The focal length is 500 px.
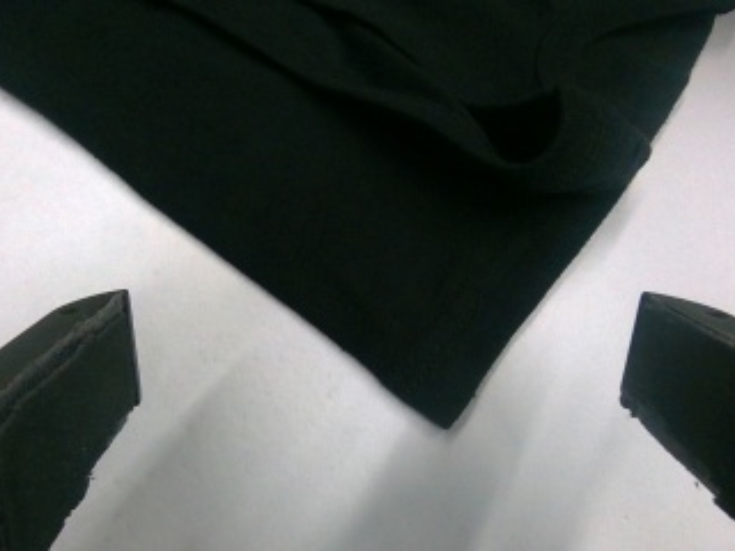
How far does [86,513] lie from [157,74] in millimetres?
134

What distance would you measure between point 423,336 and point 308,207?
0.050m

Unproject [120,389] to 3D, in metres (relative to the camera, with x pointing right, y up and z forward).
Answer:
(-0.040, -0.018, 0.077)

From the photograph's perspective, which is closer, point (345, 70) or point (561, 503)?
point (561, 503)

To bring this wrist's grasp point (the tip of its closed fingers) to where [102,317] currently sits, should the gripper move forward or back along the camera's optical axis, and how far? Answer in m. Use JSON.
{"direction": "back", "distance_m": 0.040}

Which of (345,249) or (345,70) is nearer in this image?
(345,249)

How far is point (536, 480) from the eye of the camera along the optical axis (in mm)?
119

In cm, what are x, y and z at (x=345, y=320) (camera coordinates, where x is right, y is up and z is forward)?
(-0.6, -1.2, 13.0)

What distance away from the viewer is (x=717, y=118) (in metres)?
0.216

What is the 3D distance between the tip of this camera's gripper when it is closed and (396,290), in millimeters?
25

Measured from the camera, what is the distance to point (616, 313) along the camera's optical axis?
0.493 feet

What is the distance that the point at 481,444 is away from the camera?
0.396ft

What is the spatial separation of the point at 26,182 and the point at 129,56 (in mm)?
60

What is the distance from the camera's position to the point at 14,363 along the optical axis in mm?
58

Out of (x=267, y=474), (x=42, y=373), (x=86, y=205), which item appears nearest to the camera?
(x=42, y=373)

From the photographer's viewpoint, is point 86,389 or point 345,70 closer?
point 86,389

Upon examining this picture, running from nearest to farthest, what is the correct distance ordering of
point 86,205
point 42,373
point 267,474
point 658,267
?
1. point 42,373
2. point 267,474
3. point 86,205
4. point 658,267

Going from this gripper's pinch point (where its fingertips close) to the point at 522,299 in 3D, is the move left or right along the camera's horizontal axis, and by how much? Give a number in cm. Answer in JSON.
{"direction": "right", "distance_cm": 4.1}

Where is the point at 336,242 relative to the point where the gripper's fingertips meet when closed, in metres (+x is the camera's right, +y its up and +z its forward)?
(-0.012, 0.016, 0.029)

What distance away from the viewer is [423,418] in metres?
0.121

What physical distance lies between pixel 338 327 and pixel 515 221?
69mm

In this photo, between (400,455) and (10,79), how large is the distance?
0.163m

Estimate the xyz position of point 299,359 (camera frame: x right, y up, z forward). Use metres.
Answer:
(-0.017, -0.021, 0.123)

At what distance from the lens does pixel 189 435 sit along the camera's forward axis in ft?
0.354

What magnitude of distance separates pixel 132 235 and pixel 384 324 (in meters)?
0.072

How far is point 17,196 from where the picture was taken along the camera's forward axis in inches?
5.10

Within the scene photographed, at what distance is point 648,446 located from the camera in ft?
0.426
